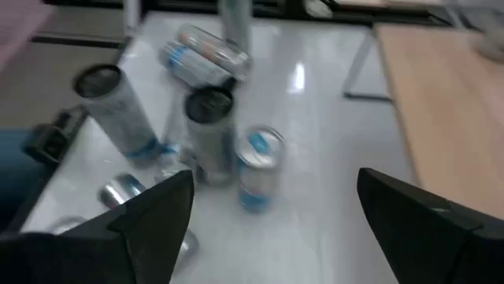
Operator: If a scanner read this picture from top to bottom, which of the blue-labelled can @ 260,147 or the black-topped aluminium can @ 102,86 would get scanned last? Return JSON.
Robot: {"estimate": "the blue-labelled can"}
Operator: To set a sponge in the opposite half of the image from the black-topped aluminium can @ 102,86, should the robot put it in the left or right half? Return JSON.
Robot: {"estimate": "right"}
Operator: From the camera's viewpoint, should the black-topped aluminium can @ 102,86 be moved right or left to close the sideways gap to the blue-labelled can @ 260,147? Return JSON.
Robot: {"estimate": "right"}
